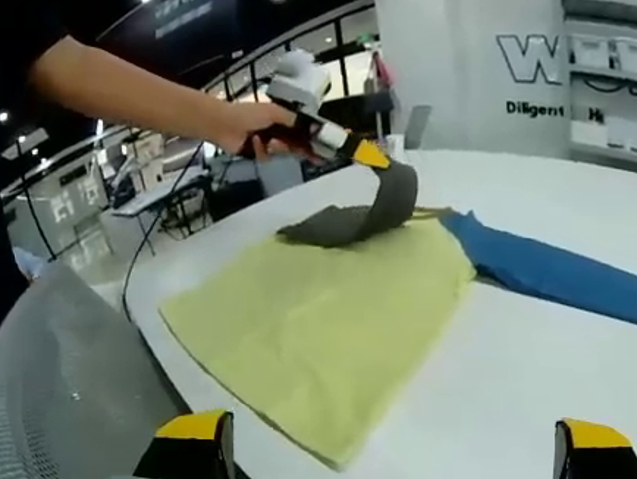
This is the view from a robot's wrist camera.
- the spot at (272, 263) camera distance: 456 mm
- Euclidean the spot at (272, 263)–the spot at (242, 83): 5825 mm
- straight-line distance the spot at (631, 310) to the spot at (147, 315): 614 mm
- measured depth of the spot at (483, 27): 1978 mm
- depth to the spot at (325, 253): 449 mm
